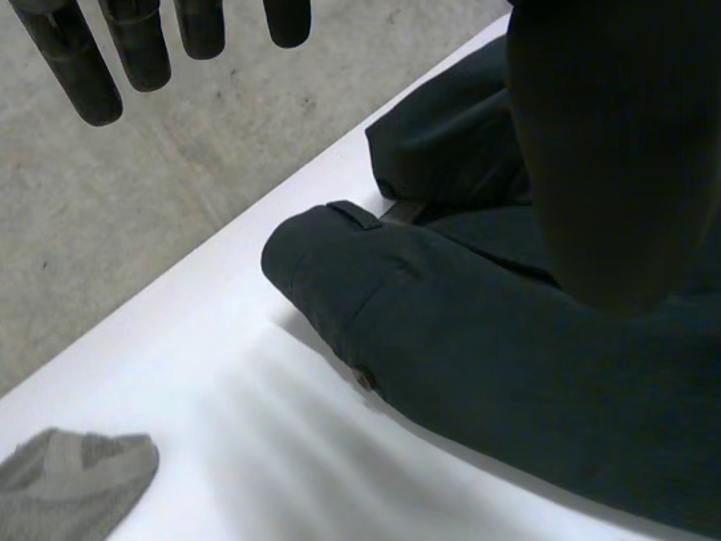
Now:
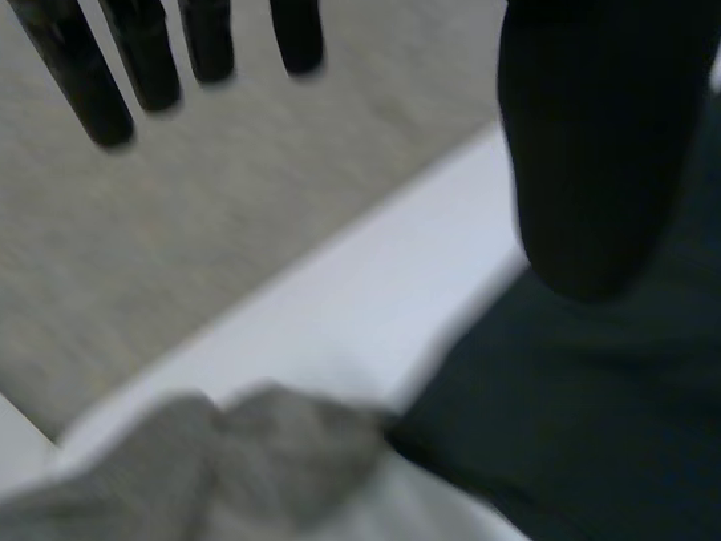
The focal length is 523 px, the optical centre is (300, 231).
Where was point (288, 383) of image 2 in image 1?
[78, 429]
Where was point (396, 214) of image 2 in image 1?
[208, 251]
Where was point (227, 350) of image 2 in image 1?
[30, 405]
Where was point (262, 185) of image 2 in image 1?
[66, 230]
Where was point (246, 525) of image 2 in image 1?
out of view
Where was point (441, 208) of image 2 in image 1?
[245, 241]
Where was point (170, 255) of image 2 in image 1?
out of view
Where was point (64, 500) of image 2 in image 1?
out of view
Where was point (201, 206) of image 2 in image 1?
out of view
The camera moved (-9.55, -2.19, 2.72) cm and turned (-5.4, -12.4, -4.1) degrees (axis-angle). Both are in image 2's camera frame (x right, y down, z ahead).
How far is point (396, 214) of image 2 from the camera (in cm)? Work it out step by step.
Match in image 1: (208, 251)
Lens distortion: small
Without the rotation = (208, 251) rotated by (5.4, 12.4, 4.1) degrees = (323, 199)
Parallax in x = 323 - 396 = -73 px
Pixels from centre = 323 - 300 = 23 px
Depth = (focal length * move right - pixels from centre * move ahead) / parallax = (523 * (-9.55) - 23 * 2.72) / (-73) = (-4994.65 - 62.56) / (-73) = -5057.21 / (-73) = 69.3 cm
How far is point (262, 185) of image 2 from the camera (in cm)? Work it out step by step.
Match in image 1: (66, 230)
Lens distortion: small
Without the rotation = (66, 230) rotated by (5.4, 12.4, 4.1) degrees = (193, 170)
Parallax in x = 193 - 262 = -69 px
Pixels from centre = 193 - 300 = -107 px
Depth = (focal length * move right - pixels from centre * move ahead) / parallax = (523 * (-9.55) - (-107) * 2.72) / (-69) = (-4994.65 - (-291.04)) / (-69) = -4703.61 / (-69) = 68.2 cm
